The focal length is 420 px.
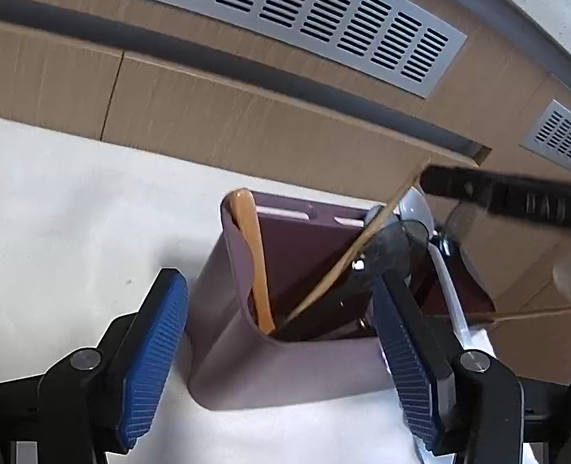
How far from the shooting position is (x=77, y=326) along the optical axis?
23.7 cm

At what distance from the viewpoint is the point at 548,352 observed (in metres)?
0.755

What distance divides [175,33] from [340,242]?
0.203m

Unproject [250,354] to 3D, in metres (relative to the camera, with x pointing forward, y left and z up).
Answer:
(0.188, 0.016, -0.057)

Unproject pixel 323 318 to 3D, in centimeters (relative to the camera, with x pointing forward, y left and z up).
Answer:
(23.7, -2.1, -5.0)

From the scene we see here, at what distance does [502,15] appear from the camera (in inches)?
13.42

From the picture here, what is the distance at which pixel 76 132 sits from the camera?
0.339 meters

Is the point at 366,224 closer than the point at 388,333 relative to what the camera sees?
No

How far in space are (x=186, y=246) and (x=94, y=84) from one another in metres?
0.157

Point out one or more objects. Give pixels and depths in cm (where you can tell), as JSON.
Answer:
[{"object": "holder", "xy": [276, 359], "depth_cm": 18.9}, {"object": "thin wooden chopstick", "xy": [362, 244], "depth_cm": 24.0}, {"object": "white cloth", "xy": [2, 251], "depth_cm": 23.7}, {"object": "wooden spoon", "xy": [252, 251]}]

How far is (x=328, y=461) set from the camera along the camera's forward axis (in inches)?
10.00

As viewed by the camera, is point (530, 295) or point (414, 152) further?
point (530, 295)

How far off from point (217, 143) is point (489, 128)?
12.75 inches

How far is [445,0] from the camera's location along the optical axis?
1.046ft

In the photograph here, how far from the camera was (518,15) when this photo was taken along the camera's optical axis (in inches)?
13.49

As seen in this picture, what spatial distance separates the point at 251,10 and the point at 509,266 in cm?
72.4

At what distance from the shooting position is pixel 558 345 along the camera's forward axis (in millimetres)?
736

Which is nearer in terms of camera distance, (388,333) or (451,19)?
(388,333)
